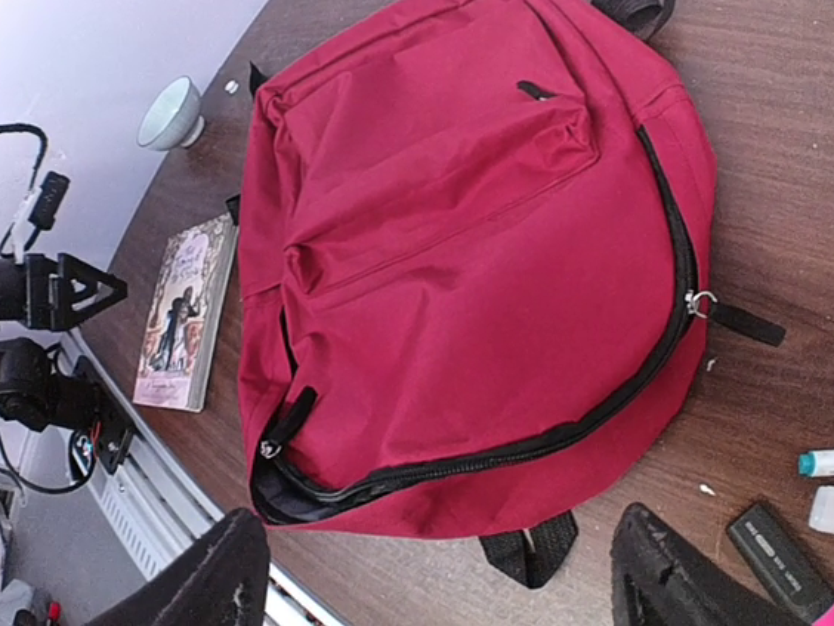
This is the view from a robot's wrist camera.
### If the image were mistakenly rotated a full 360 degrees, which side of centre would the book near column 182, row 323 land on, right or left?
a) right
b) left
b

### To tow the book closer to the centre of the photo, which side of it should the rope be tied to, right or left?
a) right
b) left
a

